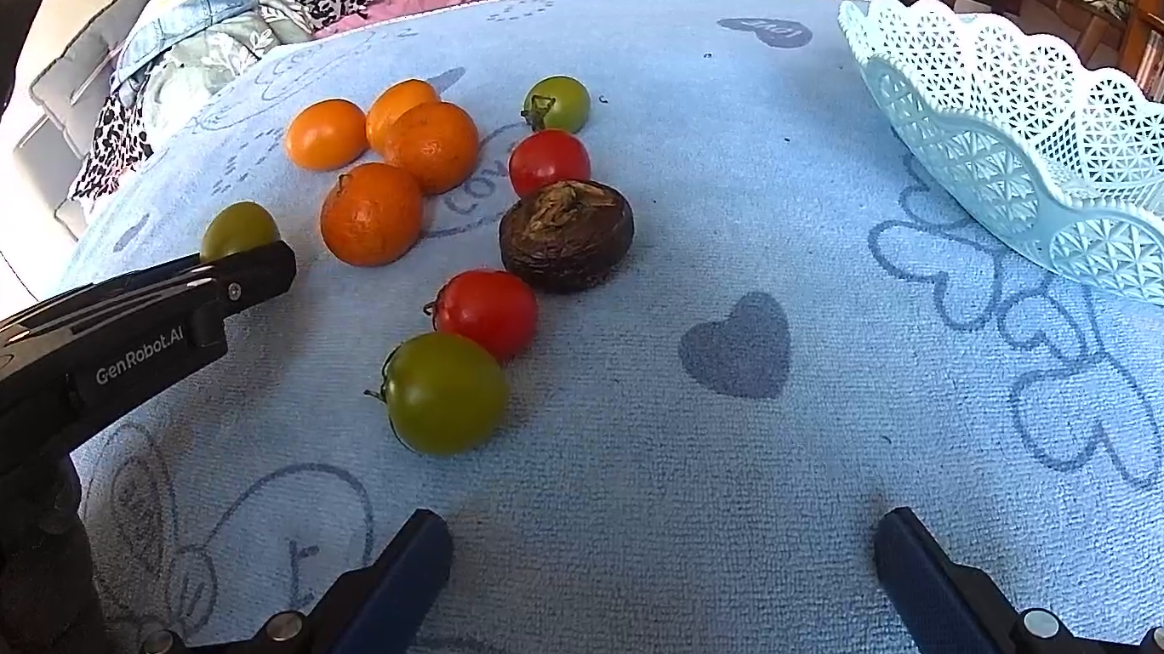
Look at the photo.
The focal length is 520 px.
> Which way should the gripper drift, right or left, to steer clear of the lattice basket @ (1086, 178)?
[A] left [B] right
A
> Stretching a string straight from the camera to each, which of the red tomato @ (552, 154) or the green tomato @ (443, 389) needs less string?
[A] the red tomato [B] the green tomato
B
